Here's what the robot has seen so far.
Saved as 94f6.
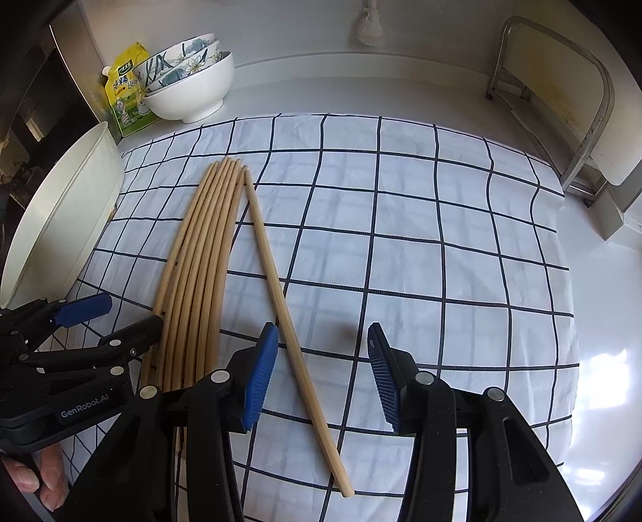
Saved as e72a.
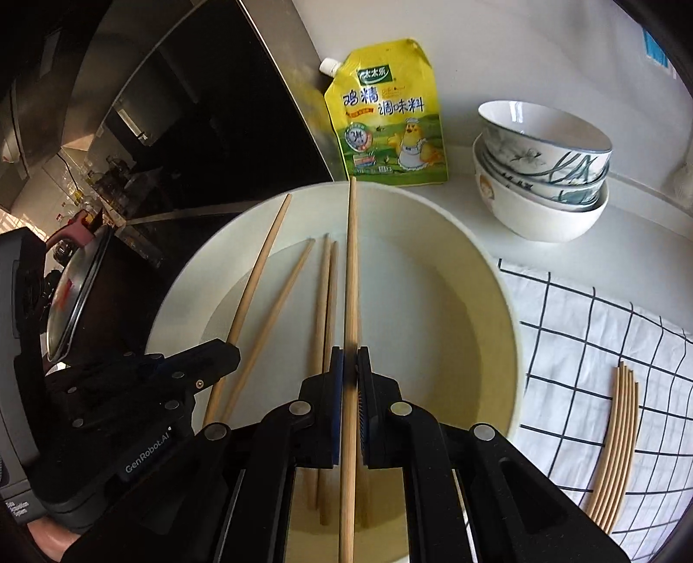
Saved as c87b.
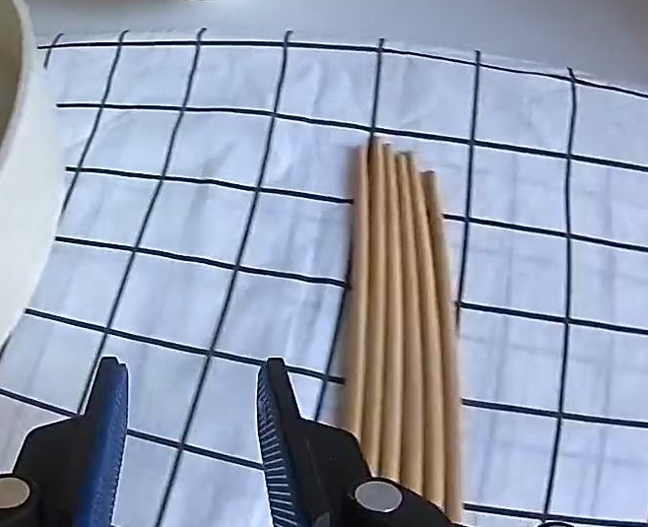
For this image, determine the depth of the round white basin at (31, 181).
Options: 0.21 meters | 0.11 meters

0.21 meters

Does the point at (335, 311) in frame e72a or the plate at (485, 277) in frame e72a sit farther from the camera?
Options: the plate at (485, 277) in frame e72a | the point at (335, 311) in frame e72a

the point at (335, 311) in frame e72a

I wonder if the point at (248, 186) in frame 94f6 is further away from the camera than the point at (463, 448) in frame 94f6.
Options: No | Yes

Yes

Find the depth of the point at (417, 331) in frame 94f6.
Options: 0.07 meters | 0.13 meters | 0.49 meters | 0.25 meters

0.13 meters

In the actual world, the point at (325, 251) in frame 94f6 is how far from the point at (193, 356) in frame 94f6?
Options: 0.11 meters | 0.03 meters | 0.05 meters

0.11 meters

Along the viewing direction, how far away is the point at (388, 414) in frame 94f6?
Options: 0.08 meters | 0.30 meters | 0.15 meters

0.08 meters

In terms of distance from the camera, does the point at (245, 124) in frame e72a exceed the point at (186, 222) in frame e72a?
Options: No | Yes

No

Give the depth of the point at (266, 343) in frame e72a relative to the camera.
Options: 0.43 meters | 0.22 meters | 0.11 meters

0.22 meters

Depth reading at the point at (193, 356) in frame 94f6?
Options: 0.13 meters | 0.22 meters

0.13 meters

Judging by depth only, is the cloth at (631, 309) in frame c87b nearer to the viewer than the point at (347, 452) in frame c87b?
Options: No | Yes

No

